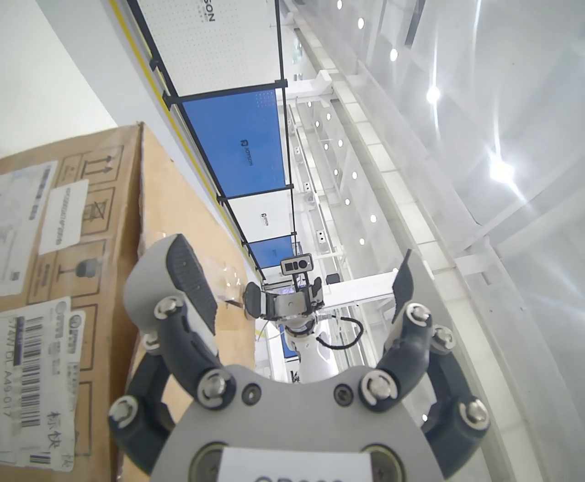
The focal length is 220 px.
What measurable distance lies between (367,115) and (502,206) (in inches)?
162.09

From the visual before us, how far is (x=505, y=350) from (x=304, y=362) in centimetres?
550.8

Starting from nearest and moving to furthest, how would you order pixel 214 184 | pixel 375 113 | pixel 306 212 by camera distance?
pixel 214 184, pixel 375 113, pixel 306 212

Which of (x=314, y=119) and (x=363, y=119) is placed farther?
(x=314, y=119)

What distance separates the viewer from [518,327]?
3567 mm

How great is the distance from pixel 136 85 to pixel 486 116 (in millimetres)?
4776

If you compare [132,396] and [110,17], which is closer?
[132,396]

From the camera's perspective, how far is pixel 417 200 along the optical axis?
5160 millimetres

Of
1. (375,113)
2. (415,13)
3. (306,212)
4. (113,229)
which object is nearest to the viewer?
(113,229)

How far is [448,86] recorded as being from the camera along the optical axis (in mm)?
3818

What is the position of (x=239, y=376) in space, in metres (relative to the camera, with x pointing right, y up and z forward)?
(-0.018, -0.041, 0.064)

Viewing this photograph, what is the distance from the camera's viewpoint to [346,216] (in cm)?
734.5

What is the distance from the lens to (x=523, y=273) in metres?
3.377

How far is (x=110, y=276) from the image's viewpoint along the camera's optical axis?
0.376 feet

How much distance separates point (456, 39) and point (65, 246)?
5.585 m

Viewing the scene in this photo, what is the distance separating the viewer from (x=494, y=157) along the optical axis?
3.432 m

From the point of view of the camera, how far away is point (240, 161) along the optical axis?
273.9 centimetres

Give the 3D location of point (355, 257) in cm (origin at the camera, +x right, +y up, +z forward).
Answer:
(181.8, -52.4, 690.4)

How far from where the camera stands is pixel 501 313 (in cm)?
385.2

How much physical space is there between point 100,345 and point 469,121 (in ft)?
17.060

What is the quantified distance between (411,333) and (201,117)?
2.707 metres

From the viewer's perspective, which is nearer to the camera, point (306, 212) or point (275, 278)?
point (275, 278)

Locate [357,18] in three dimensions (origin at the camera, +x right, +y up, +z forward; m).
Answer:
(1.512, 5.809, 5.288)
